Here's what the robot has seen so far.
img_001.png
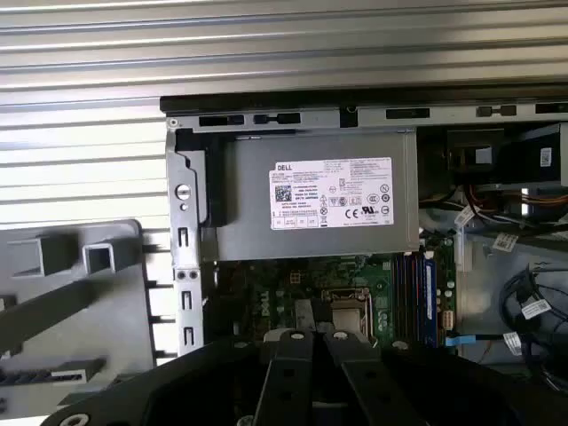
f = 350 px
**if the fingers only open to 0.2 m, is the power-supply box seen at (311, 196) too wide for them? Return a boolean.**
False

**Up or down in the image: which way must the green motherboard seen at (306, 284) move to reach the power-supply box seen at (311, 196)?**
up

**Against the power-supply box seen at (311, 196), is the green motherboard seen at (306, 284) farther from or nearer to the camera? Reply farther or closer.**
farther

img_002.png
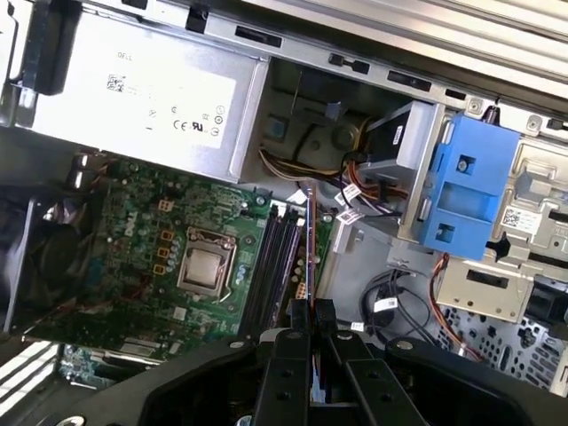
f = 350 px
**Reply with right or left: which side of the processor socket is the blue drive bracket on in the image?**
right

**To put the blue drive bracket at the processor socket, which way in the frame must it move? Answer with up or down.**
down

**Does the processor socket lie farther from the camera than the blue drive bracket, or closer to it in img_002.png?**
farther

